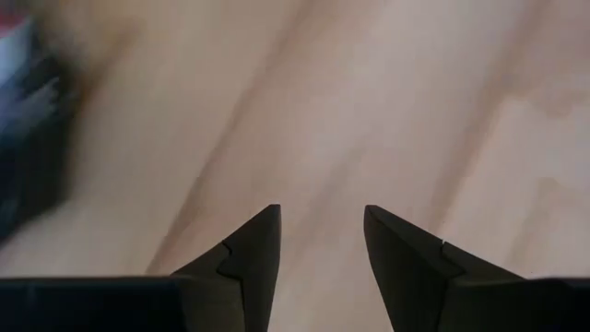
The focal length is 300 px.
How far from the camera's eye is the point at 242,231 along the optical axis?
0.083m

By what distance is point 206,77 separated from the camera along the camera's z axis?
17.2 centimetres

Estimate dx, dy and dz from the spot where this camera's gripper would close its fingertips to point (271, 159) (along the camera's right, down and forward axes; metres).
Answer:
(-0.025, -0.025, 0.063)

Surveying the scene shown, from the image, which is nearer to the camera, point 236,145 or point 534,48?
point 236,145

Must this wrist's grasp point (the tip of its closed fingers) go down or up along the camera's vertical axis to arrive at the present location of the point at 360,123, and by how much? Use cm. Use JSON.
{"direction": "up", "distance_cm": 4.7}

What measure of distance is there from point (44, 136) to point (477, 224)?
251 millimetres

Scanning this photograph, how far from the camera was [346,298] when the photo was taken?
0.568 feet

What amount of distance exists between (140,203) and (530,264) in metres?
0.238

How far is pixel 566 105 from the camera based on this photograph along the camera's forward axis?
19.4cm

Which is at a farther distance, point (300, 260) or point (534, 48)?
point (534, 48)

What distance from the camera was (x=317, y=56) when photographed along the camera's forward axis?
0.587 ft

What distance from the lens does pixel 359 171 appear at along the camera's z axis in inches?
7.00

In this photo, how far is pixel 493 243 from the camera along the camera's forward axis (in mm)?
184

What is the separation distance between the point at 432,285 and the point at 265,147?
0.413 feet

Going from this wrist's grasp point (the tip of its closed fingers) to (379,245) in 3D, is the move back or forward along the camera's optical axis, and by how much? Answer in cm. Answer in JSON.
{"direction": "back", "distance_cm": 1.9}

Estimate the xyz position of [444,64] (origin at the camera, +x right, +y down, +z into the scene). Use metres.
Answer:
(0.093, -0.066, 0.187)

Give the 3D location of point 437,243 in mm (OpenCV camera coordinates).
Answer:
(35, 18, 73)

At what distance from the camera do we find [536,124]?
0.627 feet

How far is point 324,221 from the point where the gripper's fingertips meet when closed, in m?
0.066

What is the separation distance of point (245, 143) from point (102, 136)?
0.079 metres

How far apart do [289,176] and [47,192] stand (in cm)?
13.1

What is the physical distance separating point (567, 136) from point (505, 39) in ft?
0.248

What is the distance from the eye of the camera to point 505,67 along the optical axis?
191 mm

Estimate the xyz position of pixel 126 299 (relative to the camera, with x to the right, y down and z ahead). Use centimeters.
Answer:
(-2.0, 1.5, 3.5)

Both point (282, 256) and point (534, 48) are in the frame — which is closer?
point (282, 256)
